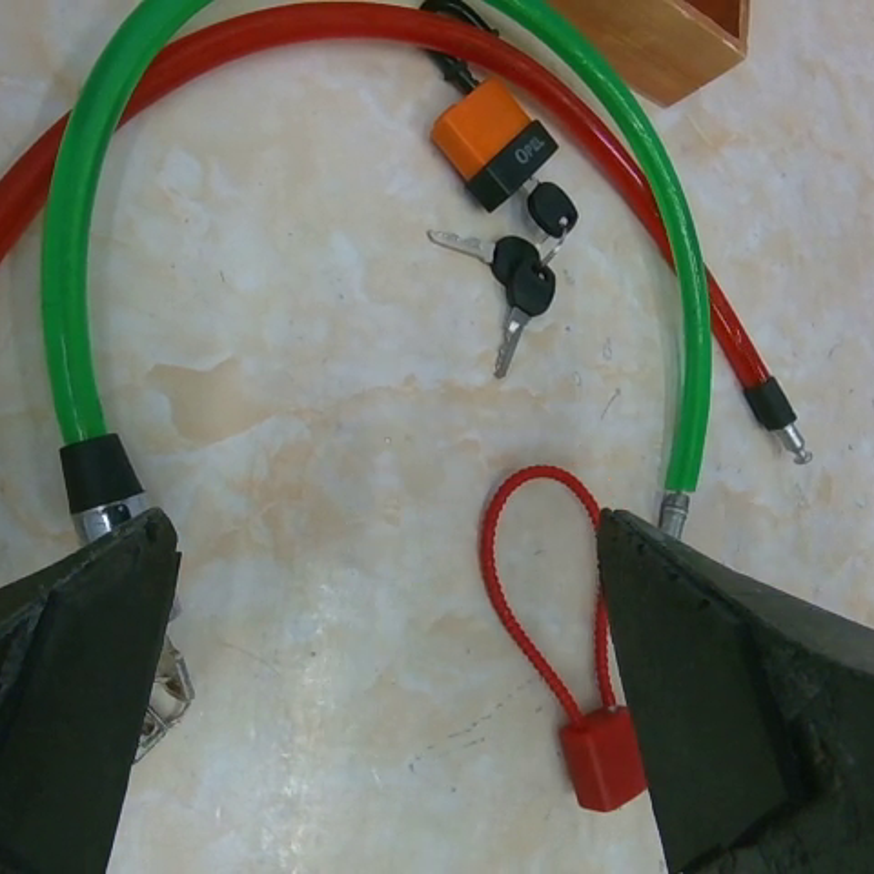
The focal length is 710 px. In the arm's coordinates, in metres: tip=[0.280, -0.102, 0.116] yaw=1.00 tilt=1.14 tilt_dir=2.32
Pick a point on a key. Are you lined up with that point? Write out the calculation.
Key: at (507, 254)
Where the gripper would land if it went straight down: (247, 551)
Gap right in the image ≈ 0.104 m
Gap up in the image ≈ 0.126 m
Image right, in the arm's axes = (cos(yaw), sin(yaw)) = (cos(1.00), sin(1.00)) = (0.540, 0.841)
Image up, in the arm's axes = (-sin(yaw), cos(yaw)) = (-0.841, 0.540)
Move = gap right × image right + gap up × image up = 0.104 × (0.540, 0.841) + 0.126 × (-0.841, 0.540) = (-0.050, 0.156) m
Target = tip + move = (0.280, -0.102) + (-0.050, 0.156) = (0.230, 0.054) m
Length of the move = √((-0.050)² + 0.156²) = 0.164 m
Lined up (within 0.02 m)? 0.164 ≥ 0.02, so no
